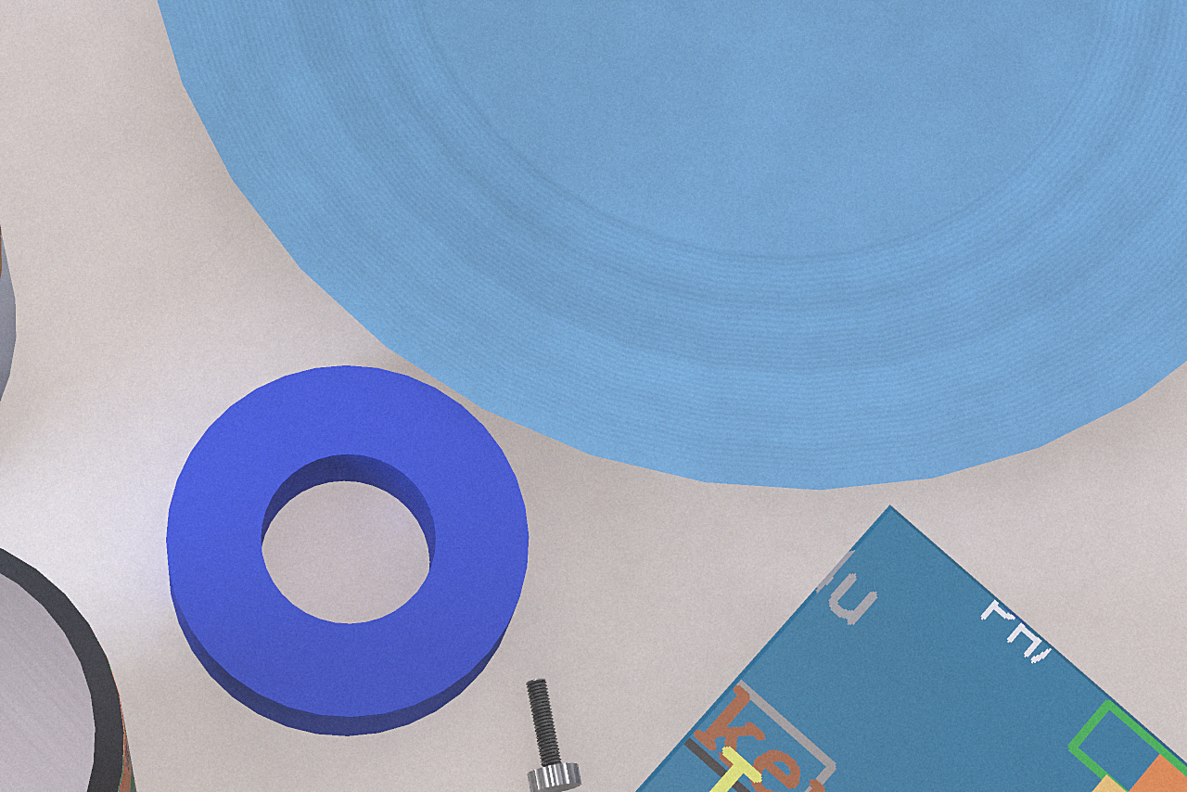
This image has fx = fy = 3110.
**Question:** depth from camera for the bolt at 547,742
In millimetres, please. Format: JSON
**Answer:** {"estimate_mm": 576}

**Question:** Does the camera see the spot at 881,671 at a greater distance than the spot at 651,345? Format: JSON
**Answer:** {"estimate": false}

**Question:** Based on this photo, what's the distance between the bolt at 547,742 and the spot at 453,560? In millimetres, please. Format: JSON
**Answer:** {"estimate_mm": 38}

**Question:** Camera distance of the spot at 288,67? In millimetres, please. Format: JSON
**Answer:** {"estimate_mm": 600}

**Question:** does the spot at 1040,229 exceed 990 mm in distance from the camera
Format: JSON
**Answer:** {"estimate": false}

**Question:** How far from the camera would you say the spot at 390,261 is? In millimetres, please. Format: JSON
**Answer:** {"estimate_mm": 588}

